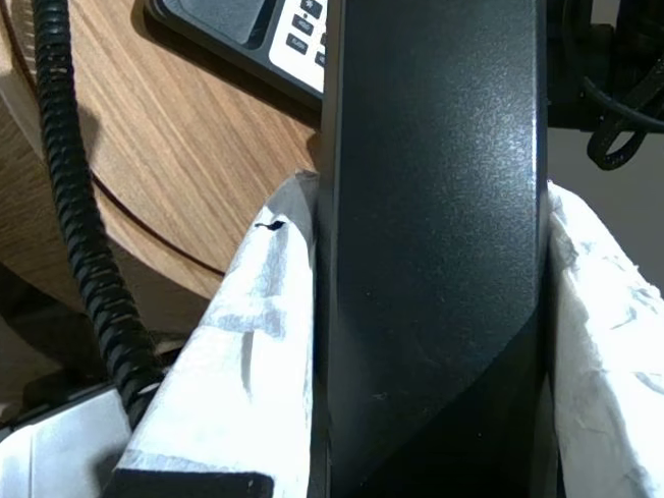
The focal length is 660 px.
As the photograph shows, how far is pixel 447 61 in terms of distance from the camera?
95mm

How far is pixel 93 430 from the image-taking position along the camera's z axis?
0.646 m

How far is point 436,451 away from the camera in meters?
0.089

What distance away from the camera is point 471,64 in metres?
0.095

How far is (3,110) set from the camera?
29.9cm

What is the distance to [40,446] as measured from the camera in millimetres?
607

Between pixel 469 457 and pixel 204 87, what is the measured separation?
313 mm

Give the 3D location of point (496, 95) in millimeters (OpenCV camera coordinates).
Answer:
(24, -22, 94)

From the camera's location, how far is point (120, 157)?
0.329 meters

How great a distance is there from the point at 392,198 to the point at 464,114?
16mm

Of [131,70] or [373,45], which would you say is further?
[131,70]

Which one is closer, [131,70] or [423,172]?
[423,172]

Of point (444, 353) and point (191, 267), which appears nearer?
point (444, 353)

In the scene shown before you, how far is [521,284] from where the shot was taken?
0.091 meters

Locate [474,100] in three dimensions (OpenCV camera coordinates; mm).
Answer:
(21, -22, 94)

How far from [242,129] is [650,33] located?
0.751 ft

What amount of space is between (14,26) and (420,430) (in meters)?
0.295
